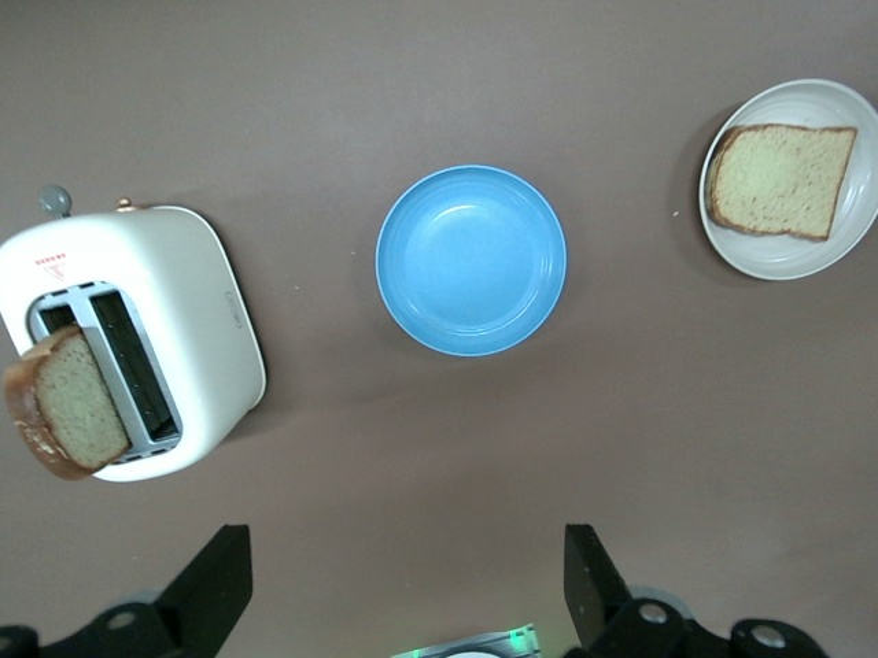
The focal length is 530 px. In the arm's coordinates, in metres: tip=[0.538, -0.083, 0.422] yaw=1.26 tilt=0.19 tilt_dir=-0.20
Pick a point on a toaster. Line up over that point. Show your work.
Toaster: pixel (141, 277)
Spot straight below the gripper: (424, 283)
Gap right in the image ~ -0.218 m
Gap up in the image ~ 0.039 m
Image right, in the arm's axes = (cos(yaw), sin(yaw)) = (cos(1.26), sin(1.26)) = (0.306, 0.952)
Image up, in the arm's axes = (-sin(yaw), cos(yaw)) = (-0.952, 0.306)
Move = gap right * image right + gap up * image up = -0.218 * (0.306, 0.952) + 0.039 * (-0.952, 0.306) = (-0.104, -0.196) m
Goal = tip + move = (0.538, -0.083) + (-0.104, -0.196) = (0.434, -0.279) m
Distance to move = sqrt((-0.104)**2 + (-0.196)**2) = 0.222 m
Lined up before moving (within 0.02 m)? 0.222 >= 0.02, so no
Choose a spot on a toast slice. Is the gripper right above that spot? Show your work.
Toast slice: pixel (59, 400)
Spot straight below the gripper: (424, 283)
Gap right in the image ~ -0.265 m
Gap up in the image ~ -0.042 m
Image right, in the arm's axes = (cos(yaw), sin(yaw)) = (cos(1.26), sin(1.26)) = (0.306, 0.952)
Image up, in the arm's axes = (-sin(yaw), cos(yaw)) = (-0.952, 0.306)
Move = gap right * image right + gap up * image up = -0.265 * (0.306, 0.952) + (-0.042) * (-0.952, 0.306) = (-0.041, -0.265) m
Goal = tip + move = (0.538, -0.083) + (-0.041, -0.265) = (0.497, -0.348) m
Distance to move = sqrt((-0.041)**2 + (-0.265)**2) = 0.268 m
Lined up (within 0.02 m)? 0.268 >= 0.02, so no
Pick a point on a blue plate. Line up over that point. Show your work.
Blue plate: pixel (471, 254)
Spot straight below the gripper: (424, 283)
Gap right in the image ~ 0.051 m
Gap up in the image ~ 0.030 m
Image right, in the arm's axes = (cos(yaw), sin(yaw)) = (cos(1.26), sin(1.26)) = (0.306, 0.952)
Image up, in the arm's axes = (-sin(yaw), cos(yaw)) = (-0.952, 0.306)
Move = gap right * image right + gap up * image up = 0.051 * (0.306, 0.952) + 0.030 * (-0.952, 0.306) = (-0.013, 0.058) m
Goal = tip + move = (0.538, -0.083) + (-0.013, 0.058) = (0.525, -0.025) m
Distance to move = sqrt((-0.013)**2 + 0.058**2) = 0.059 m
Lined up before moving (within 0.02 m)? 0.059 >= 0.02, so no
